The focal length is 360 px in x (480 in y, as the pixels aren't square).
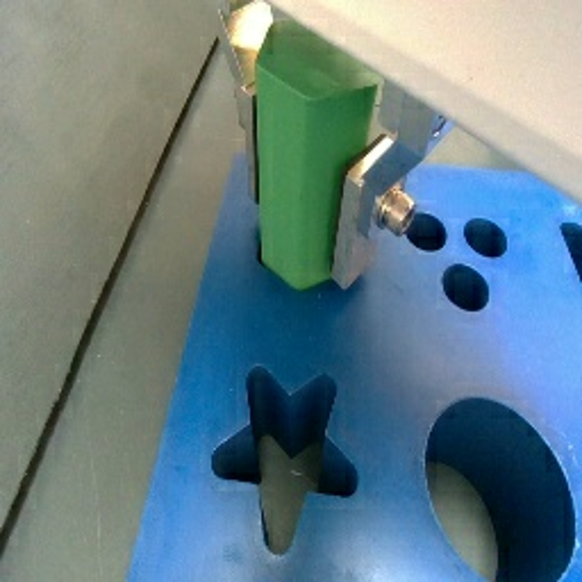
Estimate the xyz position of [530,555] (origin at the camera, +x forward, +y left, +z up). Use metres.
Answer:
(0.119, -0.083, -0.067)

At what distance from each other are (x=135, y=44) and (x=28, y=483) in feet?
0.765

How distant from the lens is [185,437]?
12.0 cm

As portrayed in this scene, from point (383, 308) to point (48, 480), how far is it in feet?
0.529

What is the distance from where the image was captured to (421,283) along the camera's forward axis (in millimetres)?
150

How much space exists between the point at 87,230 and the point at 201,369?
0.407ft

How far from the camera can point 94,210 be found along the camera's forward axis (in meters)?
0.214

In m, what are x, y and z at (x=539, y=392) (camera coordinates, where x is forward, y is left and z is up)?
(0.126, -0.091, -0.026)

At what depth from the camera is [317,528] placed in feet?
0.347

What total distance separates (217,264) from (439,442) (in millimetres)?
108

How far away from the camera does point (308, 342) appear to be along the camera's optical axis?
0.137 metres

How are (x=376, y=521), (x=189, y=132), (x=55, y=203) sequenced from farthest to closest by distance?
1. (x=189, y=132)
2. (x=55, y=203)
3. (x=376, y=521)

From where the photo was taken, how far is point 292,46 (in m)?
0.116

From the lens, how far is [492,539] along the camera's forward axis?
0.143 meters

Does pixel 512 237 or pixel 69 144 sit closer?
pixel 512 237

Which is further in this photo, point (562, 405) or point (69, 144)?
point (69, 144)

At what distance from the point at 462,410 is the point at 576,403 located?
38mm

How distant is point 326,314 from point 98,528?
12.0 cm

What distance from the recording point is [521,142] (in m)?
0.061

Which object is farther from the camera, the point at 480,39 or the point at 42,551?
the point at 42,551

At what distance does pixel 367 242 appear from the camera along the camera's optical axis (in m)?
0.138

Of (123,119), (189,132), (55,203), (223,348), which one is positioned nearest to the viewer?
(223,348)

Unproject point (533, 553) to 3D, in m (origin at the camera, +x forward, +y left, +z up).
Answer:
(0.118, -0.084, -0.065)
